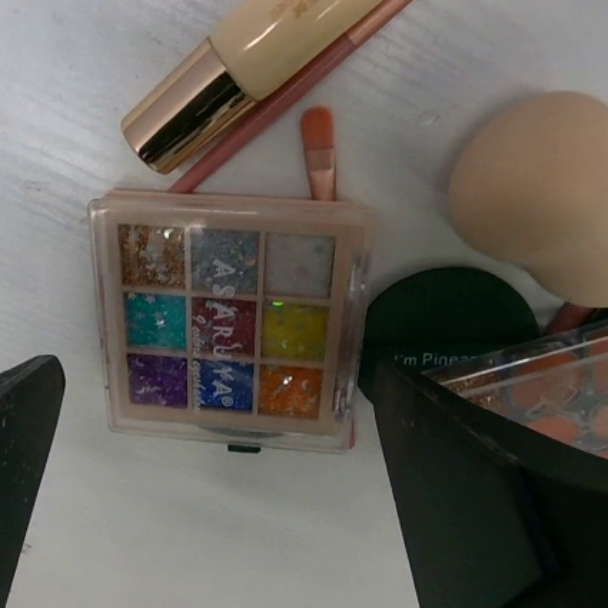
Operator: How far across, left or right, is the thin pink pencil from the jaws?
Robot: right: 2.2 cm
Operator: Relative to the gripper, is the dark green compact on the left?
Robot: no
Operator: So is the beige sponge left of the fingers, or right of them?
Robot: right
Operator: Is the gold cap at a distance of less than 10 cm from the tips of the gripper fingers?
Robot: yes
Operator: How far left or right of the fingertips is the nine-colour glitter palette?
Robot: right: 0.4 cm
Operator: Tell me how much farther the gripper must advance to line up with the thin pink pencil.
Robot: 4.2 cm
